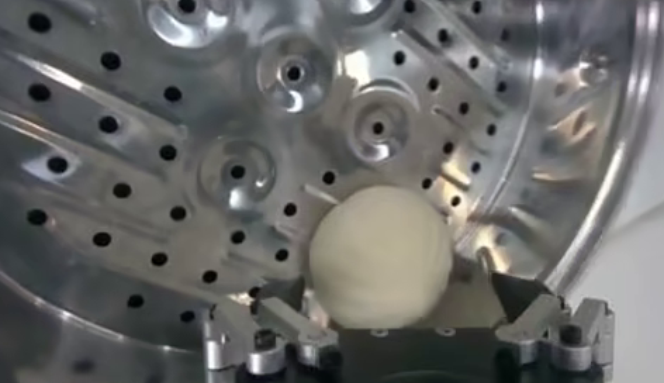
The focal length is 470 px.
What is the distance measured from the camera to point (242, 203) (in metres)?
0.22

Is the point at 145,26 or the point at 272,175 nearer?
the point at 145,26

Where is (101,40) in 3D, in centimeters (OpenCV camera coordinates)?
(-8.7, -5.8, 18.4)

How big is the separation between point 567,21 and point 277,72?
0.15 meters

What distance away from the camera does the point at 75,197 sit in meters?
0.20

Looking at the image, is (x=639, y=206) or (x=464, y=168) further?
(x=639, y=206)

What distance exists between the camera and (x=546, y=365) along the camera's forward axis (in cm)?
14.6

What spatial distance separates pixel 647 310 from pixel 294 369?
0.46 m

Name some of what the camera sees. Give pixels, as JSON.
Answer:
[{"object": "baozi", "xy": [380, 249]}]

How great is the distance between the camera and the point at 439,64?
23.6cm

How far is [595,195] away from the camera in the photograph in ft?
0.71

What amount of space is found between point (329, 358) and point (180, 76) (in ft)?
0.42

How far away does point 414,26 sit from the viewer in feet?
0.73

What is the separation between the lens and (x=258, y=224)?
0.23 m

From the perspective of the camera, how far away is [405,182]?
0.25m

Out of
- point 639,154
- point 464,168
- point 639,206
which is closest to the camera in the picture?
point 639,154

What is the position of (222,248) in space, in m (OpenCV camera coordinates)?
(-0.051, 0.027, 0.228)

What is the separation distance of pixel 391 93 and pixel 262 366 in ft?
0.47
